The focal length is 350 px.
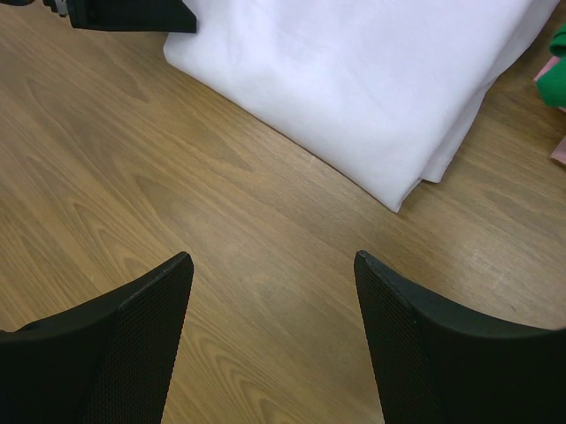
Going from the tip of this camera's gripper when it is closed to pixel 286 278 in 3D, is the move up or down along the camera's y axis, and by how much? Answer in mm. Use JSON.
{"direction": "down", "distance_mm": 28}

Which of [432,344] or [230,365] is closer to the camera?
[432,344]

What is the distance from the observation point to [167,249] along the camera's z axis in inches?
11.86

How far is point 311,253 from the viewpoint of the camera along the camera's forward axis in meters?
0.252

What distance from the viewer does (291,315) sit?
0.254m

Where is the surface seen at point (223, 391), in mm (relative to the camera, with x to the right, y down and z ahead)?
(-48, 139, 268)

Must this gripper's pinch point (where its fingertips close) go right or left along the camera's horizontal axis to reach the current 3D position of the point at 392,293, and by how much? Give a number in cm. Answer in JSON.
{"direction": "right", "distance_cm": 3.7}

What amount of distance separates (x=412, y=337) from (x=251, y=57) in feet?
0.725

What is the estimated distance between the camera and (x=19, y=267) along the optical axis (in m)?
0.375

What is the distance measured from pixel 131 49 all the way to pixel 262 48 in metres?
0.177

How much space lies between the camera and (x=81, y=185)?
35.0cm

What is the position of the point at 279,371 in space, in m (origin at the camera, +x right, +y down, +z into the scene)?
(-0.005, 0.116, 0.253)

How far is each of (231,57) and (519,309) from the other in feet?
0.833

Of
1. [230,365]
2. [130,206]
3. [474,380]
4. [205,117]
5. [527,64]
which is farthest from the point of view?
[130,206]

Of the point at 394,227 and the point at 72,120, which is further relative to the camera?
the point at 72,120

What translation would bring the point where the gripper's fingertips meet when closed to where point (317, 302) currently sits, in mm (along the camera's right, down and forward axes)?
(29, 44, 98)

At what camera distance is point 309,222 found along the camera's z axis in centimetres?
25.5

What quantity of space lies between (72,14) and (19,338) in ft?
0.807

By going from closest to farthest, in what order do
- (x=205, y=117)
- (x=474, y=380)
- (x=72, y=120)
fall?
(x=474, y=380) → (x=205, y=117) → (x=72, y=120)

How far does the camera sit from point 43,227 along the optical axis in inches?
14.40

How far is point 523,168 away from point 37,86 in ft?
1.581

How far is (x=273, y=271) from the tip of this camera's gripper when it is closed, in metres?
0.116

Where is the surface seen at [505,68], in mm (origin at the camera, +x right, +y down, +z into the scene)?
(127, -84, 198)

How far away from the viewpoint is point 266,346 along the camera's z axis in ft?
0.848

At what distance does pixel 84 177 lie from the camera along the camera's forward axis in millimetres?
349

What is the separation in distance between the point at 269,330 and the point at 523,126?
217 millimetres

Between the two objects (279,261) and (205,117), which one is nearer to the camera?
(279,261)
